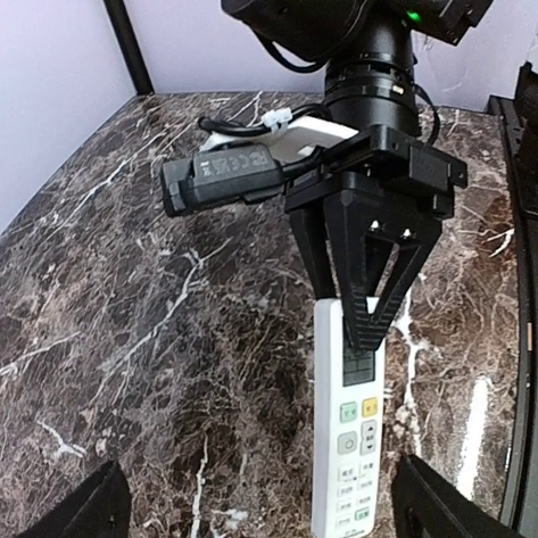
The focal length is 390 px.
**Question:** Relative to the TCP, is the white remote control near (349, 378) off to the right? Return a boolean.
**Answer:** true

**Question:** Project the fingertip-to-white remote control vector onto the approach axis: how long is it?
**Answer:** Along the tool axis, the white remote control sits beyond the tool tip by 0.092 m.

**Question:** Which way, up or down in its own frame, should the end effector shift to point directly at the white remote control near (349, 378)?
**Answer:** In the gripper's frame, pointing straight at the white remote control near (349, 378) requires the gripper to move down.

